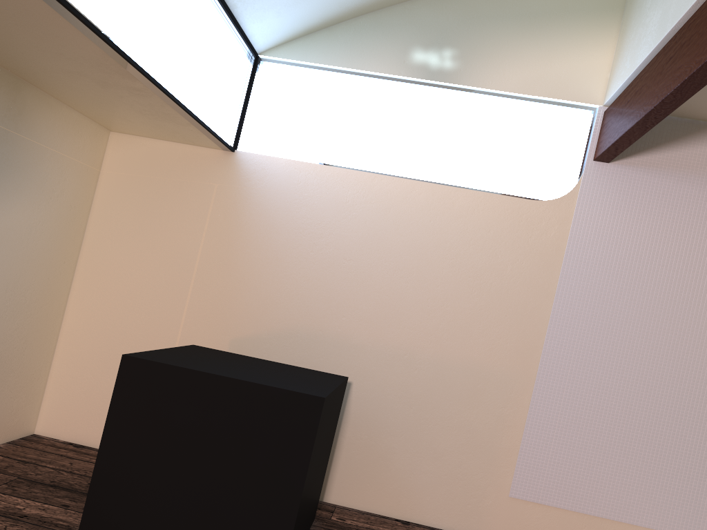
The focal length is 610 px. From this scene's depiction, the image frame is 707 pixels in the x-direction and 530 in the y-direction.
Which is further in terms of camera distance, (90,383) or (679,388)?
(90,383)

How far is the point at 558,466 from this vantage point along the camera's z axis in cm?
342

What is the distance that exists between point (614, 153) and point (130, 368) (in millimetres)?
2644

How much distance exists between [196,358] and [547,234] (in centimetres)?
203

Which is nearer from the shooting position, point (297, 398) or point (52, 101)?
point (297, 398)

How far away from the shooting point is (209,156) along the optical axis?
3716 millimetres

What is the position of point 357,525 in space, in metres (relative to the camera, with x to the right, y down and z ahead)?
(0.02, 1.27, 3.30)

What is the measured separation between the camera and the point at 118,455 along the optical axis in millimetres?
2529

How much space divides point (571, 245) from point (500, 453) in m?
1.24

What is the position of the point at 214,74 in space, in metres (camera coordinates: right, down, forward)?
(-0.75, -1.16, 3.30)

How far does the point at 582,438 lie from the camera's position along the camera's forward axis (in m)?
3.40

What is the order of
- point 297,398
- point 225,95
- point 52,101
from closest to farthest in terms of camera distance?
point 297,398
point 52,101
point 225,95

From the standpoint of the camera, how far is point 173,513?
2.51 meters

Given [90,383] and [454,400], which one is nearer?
[454,400]

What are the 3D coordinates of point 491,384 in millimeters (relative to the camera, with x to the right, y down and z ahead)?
(779, 535, 3461)

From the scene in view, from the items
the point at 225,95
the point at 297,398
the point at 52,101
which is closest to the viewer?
the point at 297,398

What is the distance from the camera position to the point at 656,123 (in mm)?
2739

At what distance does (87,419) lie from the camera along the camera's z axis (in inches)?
146

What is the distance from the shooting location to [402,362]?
3519 millimetres

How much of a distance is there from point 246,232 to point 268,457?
1596 millimetres

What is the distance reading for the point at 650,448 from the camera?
3361 millimetres

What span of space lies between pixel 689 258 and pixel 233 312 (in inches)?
102

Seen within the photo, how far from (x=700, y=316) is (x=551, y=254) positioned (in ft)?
2.82
